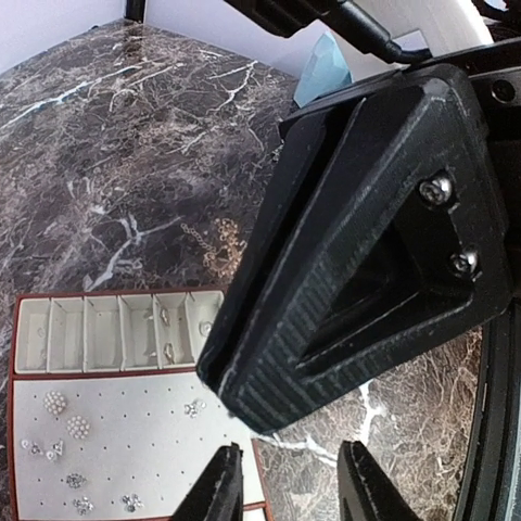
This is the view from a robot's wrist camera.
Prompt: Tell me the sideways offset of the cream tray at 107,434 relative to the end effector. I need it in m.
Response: 0.105 meters to the left

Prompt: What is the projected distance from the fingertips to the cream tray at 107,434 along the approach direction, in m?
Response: ~0.065 meters

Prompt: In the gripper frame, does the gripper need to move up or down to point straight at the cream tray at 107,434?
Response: down

